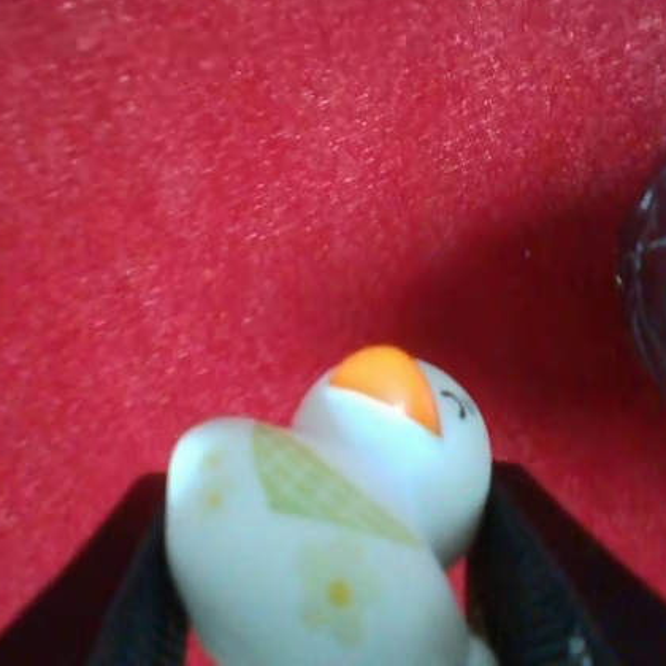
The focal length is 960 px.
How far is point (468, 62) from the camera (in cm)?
17.0
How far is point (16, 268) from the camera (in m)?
0.190
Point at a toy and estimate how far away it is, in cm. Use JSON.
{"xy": [316, 532], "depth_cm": 9.3}
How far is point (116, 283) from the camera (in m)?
0.188
